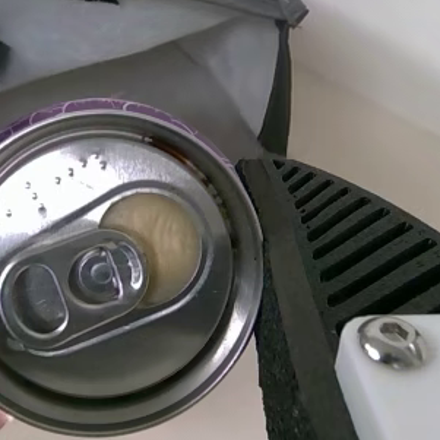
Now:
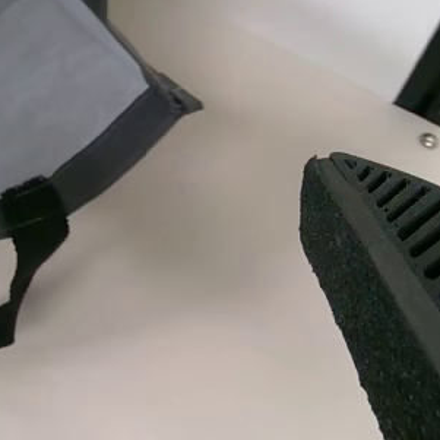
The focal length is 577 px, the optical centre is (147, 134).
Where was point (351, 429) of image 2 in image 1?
out of view
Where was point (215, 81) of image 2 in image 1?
[354, 164]
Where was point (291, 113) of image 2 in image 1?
[433, 203]
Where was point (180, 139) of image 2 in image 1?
hidden
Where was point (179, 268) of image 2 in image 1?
hidden
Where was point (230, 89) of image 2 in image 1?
[369, 174]
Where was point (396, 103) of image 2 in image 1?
out of view
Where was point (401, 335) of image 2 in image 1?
on the gripper
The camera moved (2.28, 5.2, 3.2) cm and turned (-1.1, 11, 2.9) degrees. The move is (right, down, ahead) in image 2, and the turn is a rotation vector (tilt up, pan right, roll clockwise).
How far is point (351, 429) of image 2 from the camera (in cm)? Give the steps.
Match in image 1: out of view, so can't triangulate
Estimated depth ≈ 32.0 cm
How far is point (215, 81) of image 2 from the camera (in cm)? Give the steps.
Match in image 1: (354, 164)
Lens distortion: small
Without the rotation = (354, 164) rotated by (1.1, -11, -2.9) degrees = (237, 144)
Parallax in y = 144 - 81 = 63 px
Pixels from centre = 144 - 134 = 10 px
Depth = (focal length · move down - pixels from centre · move ahead) / parallax = (577 · 5.2 - 10 · 3.2) / 63 = (3000.4 - 32) / 63 = 2968.4 / 63 = 47.1 cm
